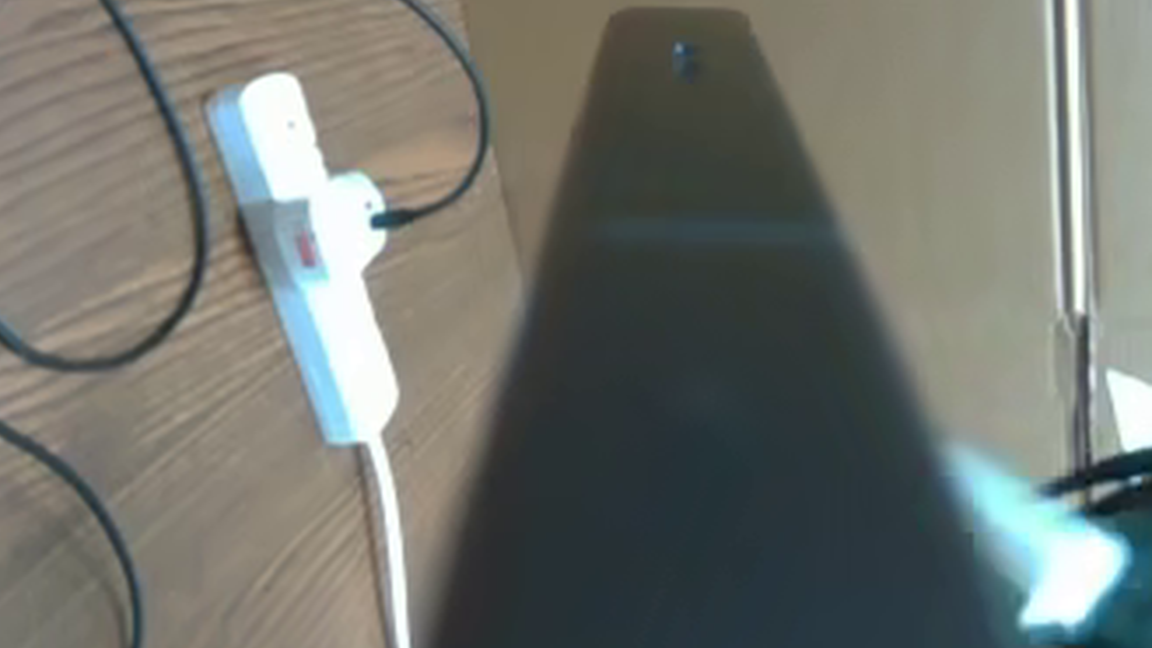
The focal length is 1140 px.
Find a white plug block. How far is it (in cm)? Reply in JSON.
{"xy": [306, 208], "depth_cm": 58.1}
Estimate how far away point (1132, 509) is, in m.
0.27
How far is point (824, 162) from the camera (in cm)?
86.8
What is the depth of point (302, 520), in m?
0.63
